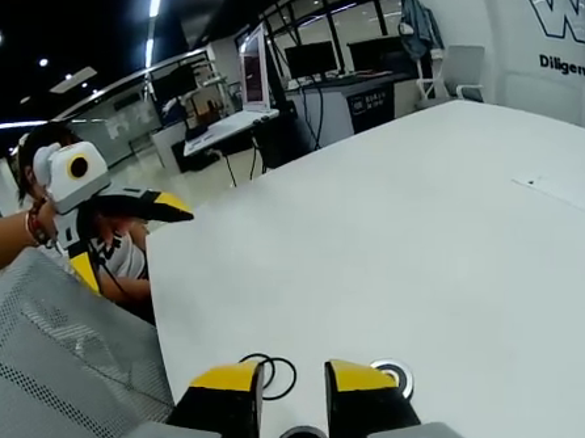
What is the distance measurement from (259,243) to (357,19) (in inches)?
158.69

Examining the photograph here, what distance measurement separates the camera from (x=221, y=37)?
4.606 m

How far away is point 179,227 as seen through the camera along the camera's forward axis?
1.712 ft

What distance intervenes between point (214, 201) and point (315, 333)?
1.345 ft

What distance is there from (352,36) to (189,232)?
13.237 ft

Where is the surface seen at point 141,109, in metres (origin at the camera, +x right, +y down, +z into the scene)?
(-3.010, -2.237, 4.667)

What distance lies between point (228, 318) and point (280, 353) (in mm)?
81

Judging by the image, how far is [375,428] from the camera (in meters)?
0.058

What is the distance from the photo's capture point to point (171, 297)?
1.130 ft

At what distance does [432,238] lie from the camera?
0.311 m

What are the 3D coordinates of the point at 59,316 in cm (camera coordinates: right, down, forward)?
(-22.8, 9.3, 18.7)

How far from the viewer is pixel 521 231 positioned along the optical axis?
0.267 meters

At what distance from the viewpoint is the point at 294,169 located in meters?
0.608

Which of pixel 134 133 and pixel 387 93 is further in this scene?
pixel 134 133

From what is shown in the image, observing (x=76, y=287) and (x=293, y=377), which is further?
(x=76, y=287)

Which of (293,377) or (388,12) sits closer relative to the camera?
(293,377)

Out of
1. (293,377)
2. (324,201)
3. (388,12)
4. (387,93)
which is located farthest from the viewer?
(388,12)

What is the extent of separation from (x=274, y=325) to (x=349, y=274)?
100 millimetres

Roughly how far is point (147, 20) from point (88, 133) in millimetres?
2620

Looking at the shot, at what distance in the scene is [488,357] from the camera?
16.7cm

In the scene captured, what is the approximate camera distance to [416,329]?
0.217 meters

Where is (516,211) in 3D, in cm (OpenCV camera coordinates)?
(31.8, -1.4, 30.0)

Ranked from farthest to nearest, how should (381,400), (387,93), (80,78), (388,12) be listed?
(80,78)
(388,12)
(387,93)
(381,400)
